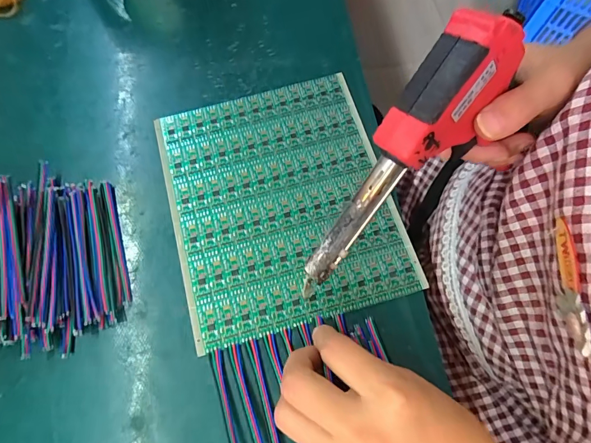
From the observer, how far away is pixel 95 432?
0.769 ft

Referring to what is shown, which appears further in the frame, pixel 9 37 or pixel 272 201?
pixel 9 37

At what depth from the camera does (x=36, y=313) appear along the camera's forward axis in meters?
0.240

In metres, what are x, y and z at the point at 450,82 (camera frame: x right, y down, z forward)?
(0.078, -0.070, 0.187)

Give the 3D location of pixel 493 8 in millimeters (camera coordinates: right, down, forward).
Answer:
(800, -861, 1517)

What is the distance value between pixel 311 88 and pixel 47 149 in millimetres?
222

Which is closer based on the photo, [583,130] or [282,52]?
[583,130]

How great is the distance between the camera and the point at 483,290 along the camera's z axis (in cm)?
31.2

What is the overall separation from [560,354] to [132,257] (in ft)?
0.961

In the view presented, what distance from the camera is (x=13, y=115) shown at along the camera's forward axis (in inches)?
12.45

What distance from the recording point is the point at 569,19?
1028 mm

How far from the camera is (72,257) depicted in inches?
10.31

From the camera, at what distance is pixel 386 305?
0.263 meters

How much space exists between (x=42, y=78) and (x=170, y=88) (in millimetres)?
112

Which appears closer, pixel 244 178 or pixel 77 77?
pixel 244 178

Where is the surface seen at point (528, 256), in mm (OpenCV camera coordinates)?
(161, 24, 260)

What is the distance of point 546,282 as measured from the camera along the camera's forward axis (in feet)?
0.792

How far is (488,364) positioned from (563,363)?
0.319ft

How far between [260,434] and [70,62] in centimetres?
34.3

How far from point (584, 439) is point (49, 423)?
320 mm

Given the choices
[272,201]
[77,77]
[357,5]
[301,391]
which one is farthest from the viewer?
[357,5]

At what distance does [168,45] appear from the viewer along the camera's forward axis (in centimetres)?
35.0

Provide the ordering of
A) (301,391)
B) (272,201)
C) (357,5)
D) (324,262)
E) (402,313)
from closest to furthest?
1. (301,391)
2. (324,262)
3. (402,313)
4. (272,201)
5. (357,5)
